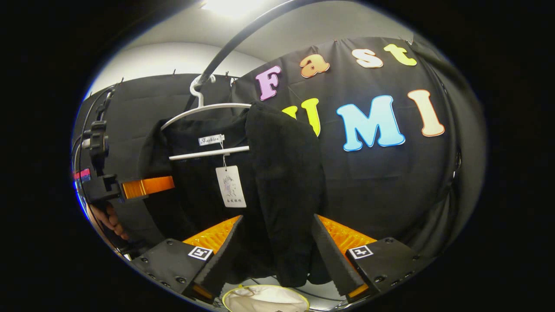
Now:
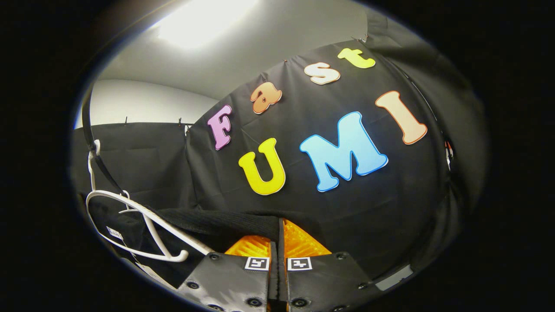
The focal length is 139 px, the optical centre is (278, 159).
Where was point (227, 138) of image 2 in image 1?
[273, 91]
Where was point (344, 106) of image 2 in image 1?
[380, 89]
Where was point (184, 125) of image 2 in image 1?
[231, 78]
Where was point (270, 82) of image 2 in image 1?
[320, 55]
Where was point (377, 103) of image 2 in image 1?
[409, 95]
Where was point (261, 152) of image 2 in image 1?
[303, 108]
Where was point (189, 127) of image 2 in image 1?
[235, 79]
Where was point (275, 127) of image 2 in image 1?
[319, 90]
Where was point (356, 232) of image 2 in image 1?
[363, 194]
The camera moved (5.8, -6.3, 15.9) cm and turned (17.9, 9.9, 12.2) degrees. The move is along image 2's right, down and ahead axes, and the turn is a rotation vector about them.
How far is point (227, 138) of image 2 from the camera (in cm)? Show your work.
Same point in image 1: (273, 91)
Lens distortion: too large to triangulate
Depth by eye ~ 93.2 cm
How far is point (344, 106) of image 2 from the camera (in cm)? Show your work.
Same point in image 1: (380, 89)
Lens distortion: too large to triangulate
Depth by eye ~ 58.9 cm
